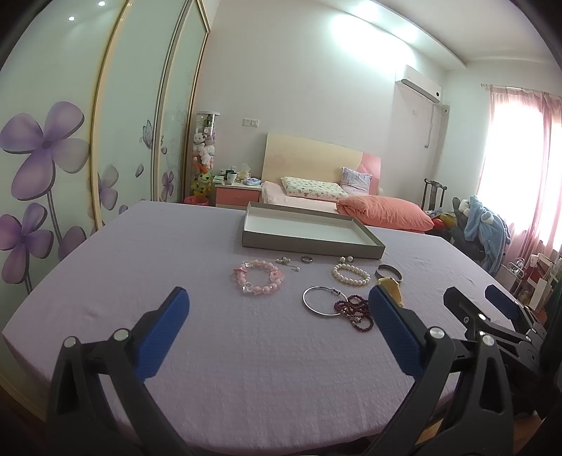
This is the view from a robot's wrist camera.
Query: Looking at this photo, what's the depth of the point at (x=254, y=351)?
Result: That's 21 cm.
Query: Find how much deeper the point at (x=427, y=148) is than the point at (x=252, y=254) in this image.
Result: 212 cm behind.
Query: What's the 3D distance the point at (x=364, y=131) to the point at (x=427, y=148)?
Result: About 120 cm apart.
